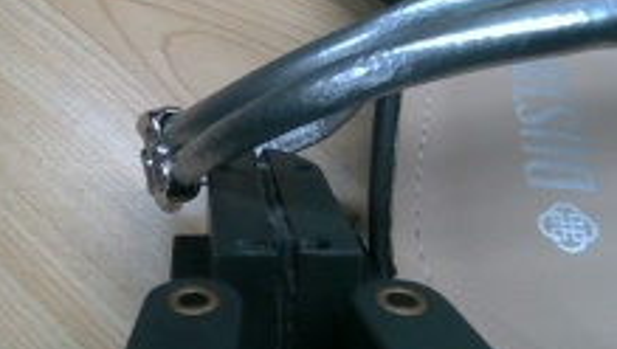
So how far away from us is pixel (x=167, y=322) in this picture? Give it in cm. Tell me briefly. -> Looks like 6.6 cm.
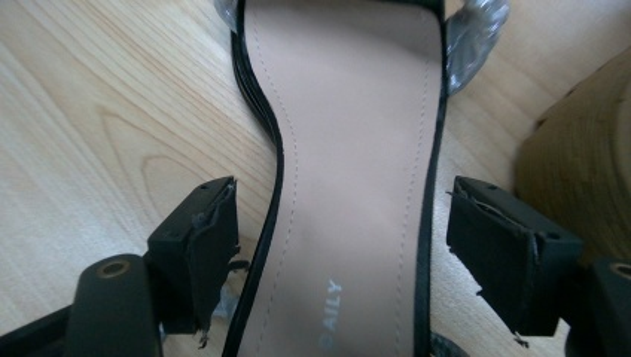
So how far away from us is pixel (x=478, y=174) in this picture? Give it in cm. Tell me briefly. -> Looks like 13.1 cm.
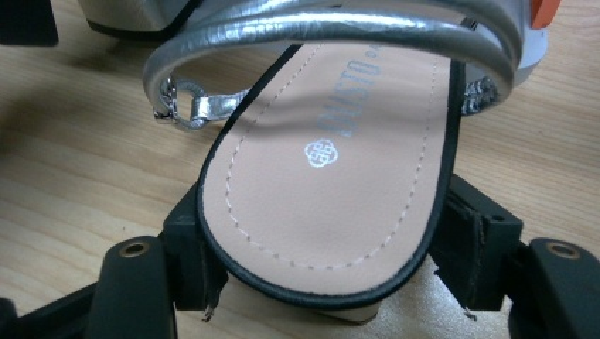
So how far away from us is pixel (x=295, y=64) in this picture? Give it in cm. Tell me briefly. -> Looks like 7.8 cm.
